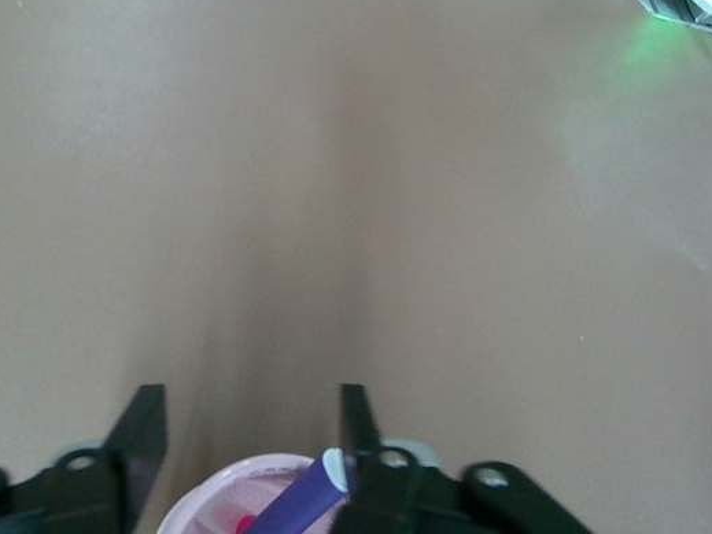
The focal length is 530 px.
Query: Operator question: how far should I jog the arm left/right and up/down to center on the dark purple pen at (305, 501) (mm)?
Result: 18 millimetres to the right / 42 millimetres down
Query: How far ahead, along the approach direction, is the dark purple pen at (305, 501) from the gripper fingers (mm)?
Result: 18 millimetres
